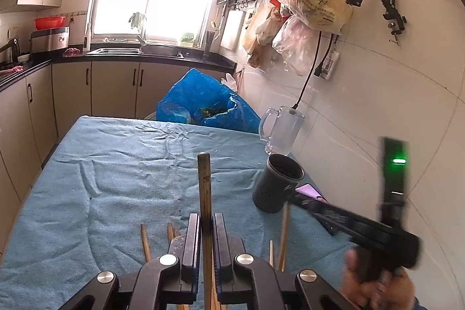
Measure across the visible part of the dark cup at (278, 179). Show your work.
Physical span: about 12.7 cm
Opposite edges: (263, 211), (290, 157)
Span in pixels = sqrt((290 - 263)^2 + (211 - 157)^2) = 60 px
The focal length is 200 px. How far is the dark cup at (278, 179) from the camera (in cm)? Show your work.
Depth = focal length * physical span / span in pixels = 200 * 12.7 / 60 = 42.3 cm
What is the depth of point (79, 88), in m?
1.246
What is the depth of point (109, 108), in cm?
142.2
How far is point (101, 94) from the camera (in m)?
1.331
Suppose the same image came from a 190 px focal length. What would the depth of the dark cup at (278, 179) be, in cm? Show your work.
Depth = focal length * physical span / span in pixels = 190 * 12.7 / 60 = 40.2 cm
